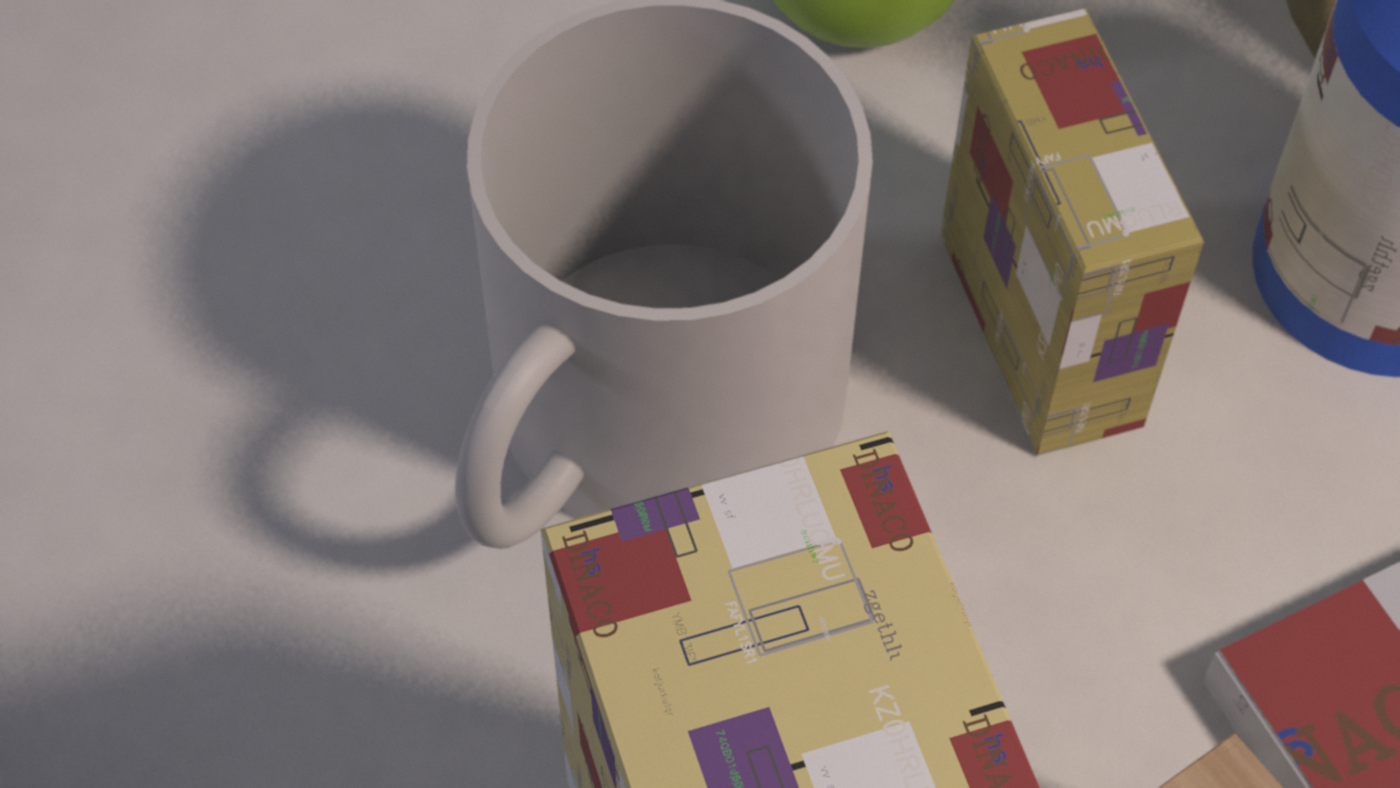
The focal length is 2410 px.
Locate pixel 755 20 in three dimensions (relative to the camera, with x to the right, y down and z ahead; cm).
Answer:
(1.3, -8.6, 55.2)

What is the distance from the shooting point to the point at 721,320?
51.2 centimetres

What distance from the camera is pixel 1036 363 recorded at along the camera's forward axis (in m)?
0.589

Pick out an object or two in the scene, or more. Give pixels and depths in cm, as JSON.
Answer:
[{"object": "mug", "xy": [659, 215], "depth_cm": 62.5}]

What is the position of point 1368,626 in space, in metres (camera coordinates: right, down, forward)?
(0.157, 0.055, 0.566)

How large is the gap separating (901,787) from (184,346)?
0.302m

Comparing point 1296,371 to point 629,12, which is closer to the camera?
point 629,12

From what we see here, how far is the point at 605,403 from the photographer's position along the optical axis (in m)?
0.544

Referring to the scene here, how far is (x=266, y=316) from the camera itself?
0.629 meters

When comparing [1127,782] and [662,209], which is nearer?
[1127,782]

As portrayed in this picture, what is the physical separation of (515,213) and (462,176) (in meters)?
0.073

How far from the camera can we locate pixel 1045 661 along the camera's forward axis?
57.9 centimetres

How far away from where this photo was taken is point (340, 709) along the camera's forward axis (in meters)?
0.572

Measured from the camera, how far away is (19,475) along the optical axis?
604mm

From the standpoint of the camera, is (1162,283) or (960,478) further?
(960,478)

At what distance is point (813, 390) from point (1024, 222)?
6.4cm

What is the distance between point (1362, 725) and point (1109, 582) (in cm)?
7.1

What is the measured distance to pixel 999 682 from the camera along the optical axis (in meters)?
0.576
